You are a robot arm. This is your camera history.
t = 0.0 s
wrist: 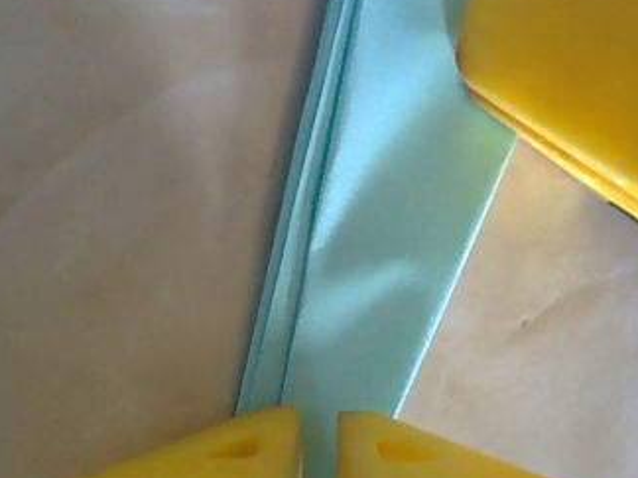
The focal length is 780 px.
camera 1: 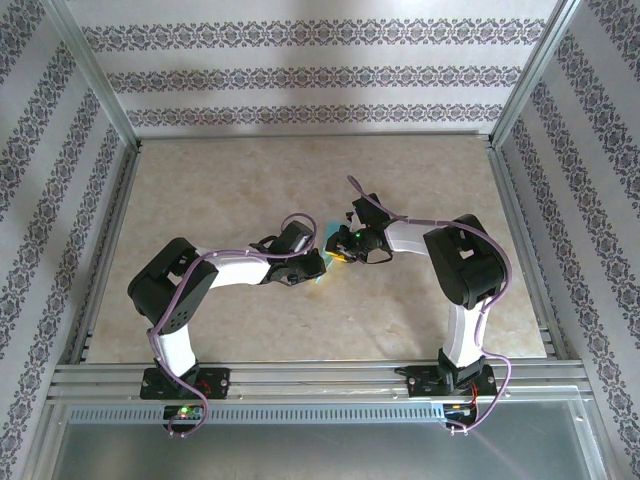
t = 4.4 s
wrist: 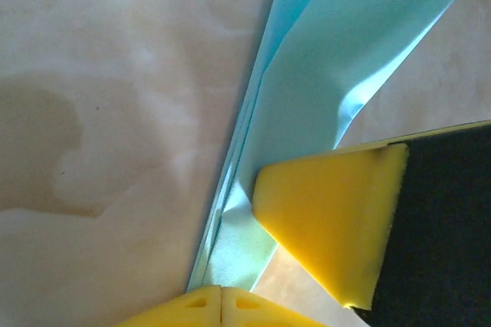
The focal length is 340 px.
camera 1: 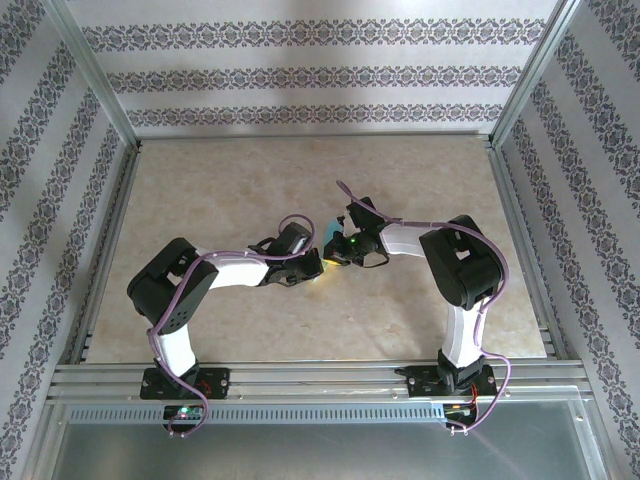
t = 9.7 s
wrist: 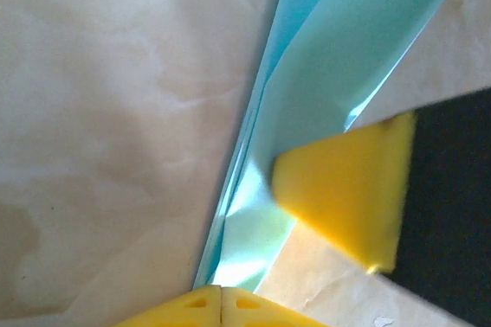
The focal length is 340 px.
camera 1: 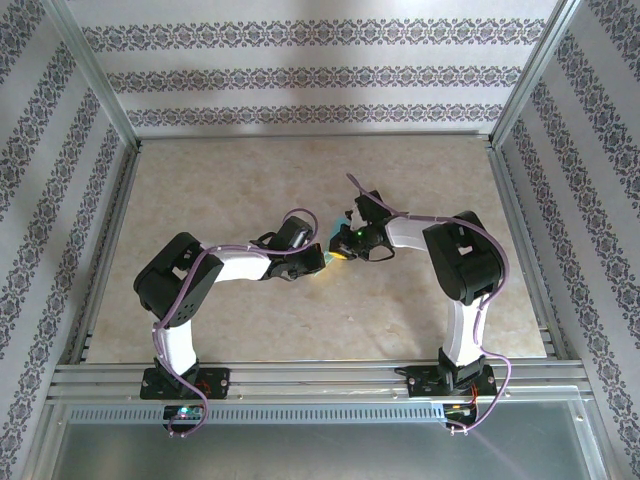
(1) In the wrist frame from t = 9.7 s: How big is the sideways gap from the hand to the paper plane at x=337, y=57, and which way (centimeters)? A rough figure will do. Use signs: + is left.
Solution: -4
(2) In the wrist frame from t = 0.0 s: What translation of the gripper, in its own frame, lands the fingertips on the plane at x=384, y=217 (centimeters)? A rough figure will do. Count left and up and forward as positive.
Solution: (-1, 2, 2)
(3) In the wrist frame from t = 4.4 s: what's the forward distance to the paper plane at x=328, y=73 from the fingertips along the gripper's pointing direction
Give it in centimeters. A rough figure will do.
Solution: 4
